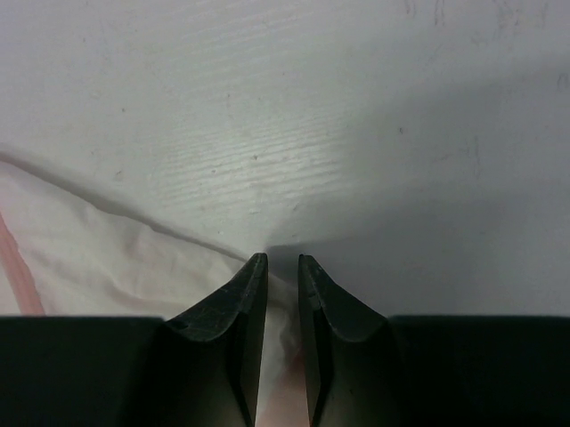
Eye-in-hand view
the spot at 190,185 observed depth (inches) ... 6
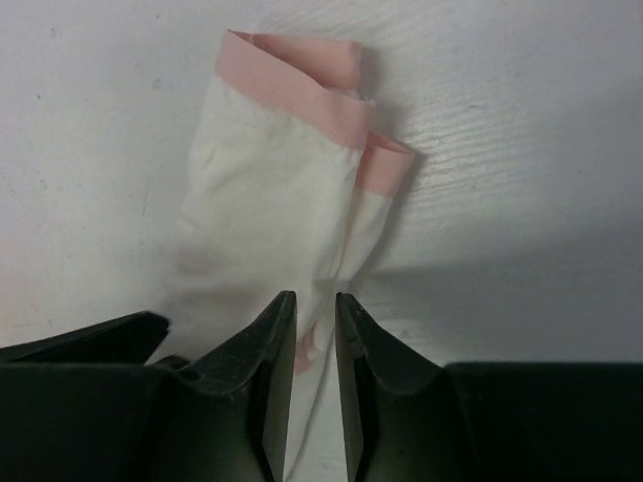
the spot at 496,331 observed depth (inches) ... 6
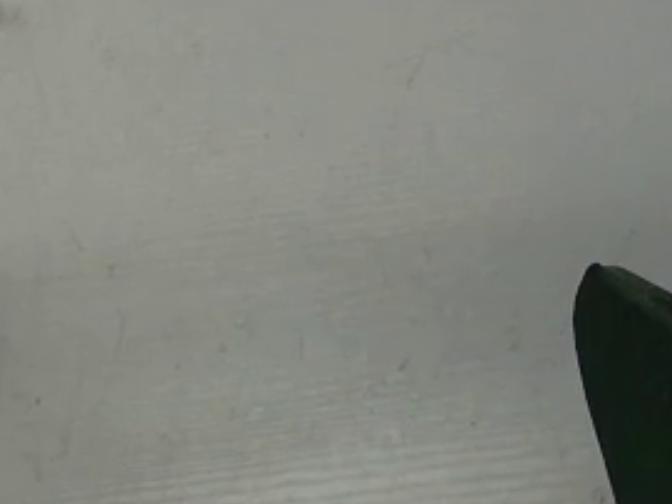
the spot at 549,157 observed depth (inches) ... 13
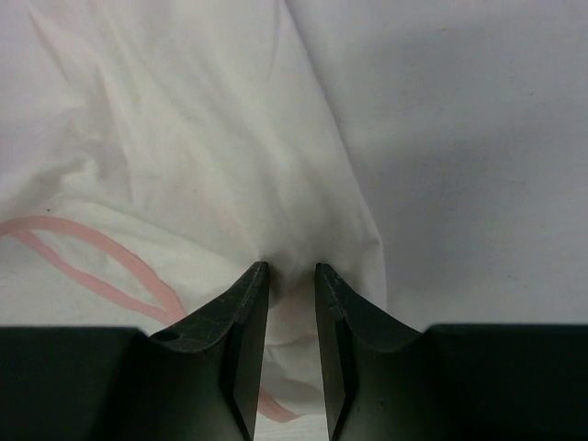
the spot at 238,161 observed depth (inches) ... 6
